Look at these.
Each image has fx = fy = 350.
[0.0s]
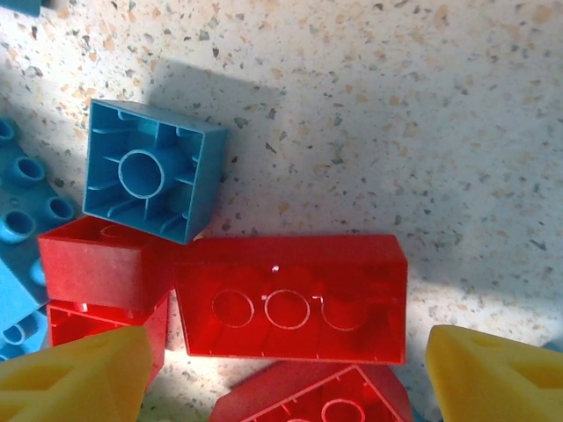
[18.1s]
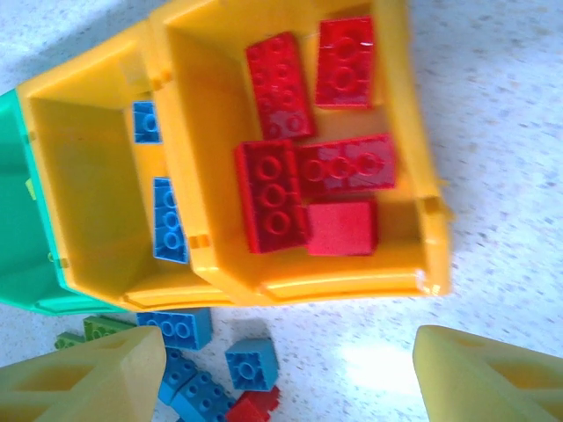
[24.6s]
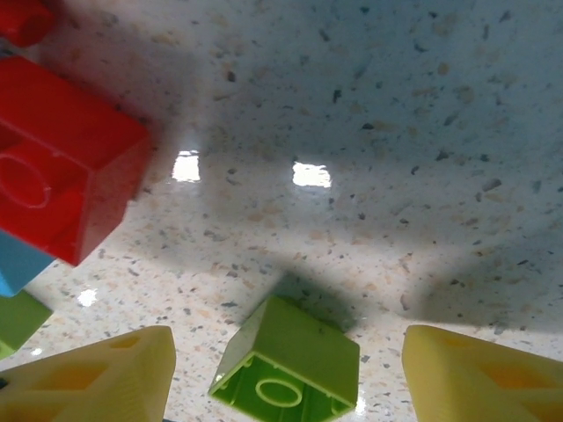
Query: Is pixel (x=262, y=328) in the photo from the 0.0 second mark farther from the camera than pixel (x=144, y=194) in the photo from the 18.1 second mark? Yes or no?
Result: no
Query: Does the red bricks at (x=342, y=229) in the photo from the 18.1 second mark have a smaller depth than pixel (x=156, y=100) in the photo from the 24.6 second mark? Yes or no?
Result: no
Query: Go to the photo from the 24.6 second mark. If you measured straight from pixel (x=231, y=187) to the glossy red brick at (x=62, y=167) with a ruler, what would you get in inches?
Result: 1.4
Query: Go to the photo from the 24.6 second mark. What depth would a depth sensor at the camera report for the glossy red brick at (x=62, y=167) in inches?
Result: 2.8
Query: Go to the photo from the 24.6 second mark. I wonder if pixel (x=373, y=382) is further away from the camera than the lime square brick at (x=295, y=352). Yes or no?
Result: yes
